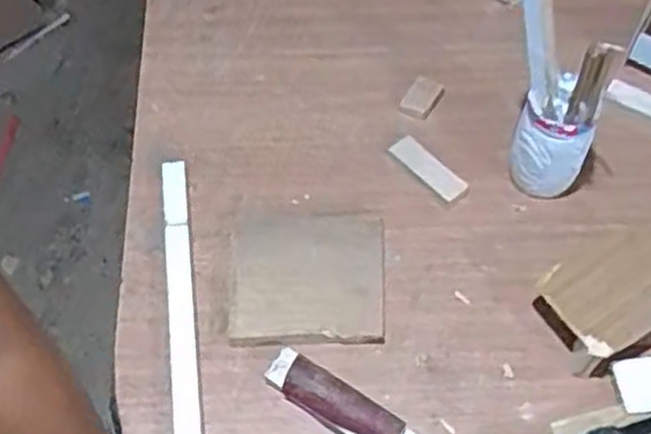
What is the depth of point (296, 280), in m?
0.682
